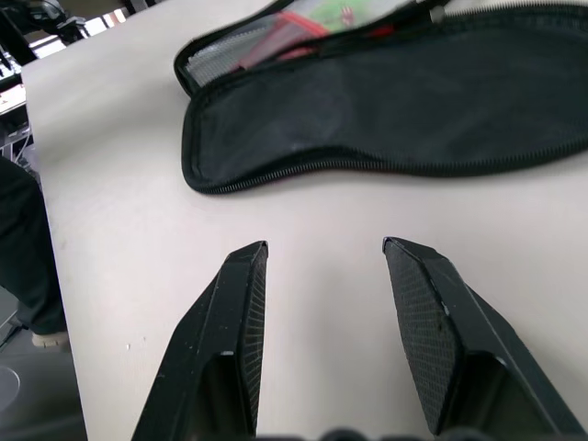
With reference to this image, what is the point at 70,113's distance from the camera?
1.213ft

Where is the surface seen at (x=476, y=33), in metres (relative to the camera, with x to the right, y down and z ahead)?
(0.126, -0.126, 0.243)

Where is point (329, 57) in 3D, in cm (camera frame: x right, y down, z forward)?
(2.9, -12.0, 26.8)

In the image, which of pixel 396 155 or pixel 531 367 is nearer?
pixel 531 367

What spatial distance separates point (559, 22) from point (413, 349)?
0.253 meters

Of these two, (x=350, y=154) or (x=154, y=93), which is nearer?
(x=350, y=154)

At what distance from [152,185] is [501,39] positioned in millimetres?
249

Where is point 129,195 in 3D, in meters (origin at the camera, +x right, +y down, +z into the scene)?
(-0.111, -0.017, 0.249)

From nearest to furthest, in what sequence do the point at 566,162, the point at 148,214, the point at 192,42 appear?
the point at 566,162 < the point at 148,214 < the point at 192,42

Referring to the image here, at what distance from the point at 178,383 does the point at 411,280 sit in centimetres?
5.2

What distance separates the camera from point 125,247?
0.705ft

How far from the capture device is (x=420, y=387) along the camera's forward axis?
0.075 m

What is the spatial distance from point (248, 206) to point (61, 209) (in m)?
0.152

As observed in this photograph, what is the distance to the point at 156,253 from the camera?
0.205m

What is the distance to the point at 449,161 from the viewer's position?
175 mm

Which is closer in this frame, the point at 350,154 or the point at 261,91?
the point at 350,154

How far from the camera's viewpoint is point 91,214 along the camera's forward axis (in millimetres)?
246

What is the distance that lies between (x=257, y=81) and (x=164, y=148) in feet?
0.284

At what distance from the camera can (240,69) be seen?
0.283 m

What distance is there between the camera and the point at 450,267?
7.5cm

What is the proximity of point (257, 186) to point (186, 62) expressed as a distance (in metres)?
0.187

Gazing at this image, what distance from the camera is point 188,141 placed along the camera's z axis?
0.815 ft

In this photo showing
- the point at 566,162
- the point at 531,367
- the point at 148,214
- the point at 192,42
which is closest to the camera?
the point at 531,367
